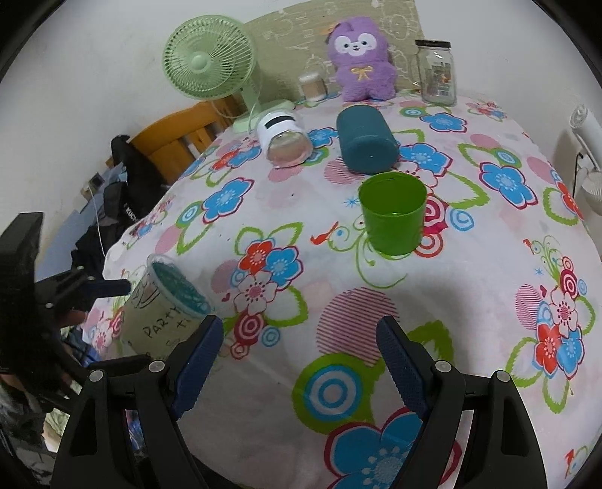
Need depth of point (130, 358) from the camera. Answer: 4.9 inches.
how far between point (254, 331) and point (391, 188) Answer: 6.3 inches.
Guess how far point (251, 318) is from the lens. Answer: 7.2 inches.
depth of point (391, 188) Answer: 6.8 inches.
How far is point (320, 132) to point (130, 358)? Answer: 15.6 inches.
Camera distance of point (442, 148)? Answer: 9.3 inches.
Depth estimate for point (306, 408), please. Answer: 5.0 inches.
